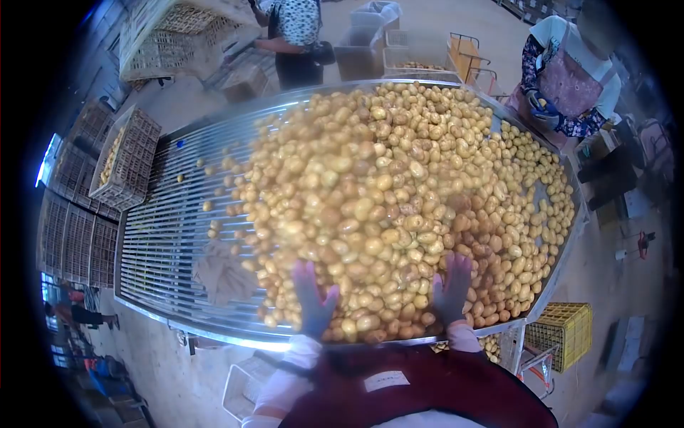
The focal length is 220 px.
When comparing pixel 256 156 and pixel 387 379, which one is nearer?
pixel 387 379

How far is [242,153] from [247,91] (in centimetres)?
122.8

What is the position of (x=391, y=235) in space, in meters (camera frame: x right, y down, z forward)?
(0.082, 0.035, 0.474)

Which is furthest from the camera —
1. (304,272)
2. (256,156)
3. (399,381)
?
(256,156)

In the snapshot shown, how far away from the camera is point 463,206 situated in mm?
539

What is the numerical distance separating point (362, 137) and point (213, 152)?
2.230ft

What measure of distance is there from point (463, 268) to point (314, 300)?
37.0cm

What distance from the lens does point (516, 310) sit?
1.570 feet

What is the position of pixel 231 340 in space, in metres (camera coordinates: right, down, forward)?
(-0.380, 0.375, 0.522)

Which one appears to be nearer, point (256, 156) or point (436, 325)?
point (436, 325)

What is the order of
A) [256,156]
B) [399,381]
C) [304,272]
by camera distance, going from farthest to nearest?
1. [256,156]
2. [304,272]
3. [399,381]

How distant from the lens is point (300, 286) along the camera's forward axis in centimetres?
48.2

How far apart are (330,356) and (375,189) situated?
414 millimetres

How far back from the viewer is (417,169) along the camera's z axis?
20.53 inches

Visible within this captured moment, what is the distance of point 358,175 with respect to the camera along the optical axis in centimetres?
51.2

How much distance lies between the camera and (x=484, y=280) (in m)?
0.515

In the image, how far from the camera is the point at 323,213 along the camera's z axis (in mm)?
476

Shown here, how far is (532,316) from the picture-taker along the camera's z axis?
0.449 meters

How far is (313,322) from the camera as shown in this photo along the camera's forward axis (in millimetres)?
443

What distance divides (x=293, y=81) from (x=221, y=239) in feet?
2.974

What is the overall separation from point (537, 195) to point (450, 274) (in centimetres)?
54.4

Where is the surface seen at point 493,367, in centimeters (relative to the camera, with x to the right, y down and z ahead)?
(20.5, 21.9, 21.7)
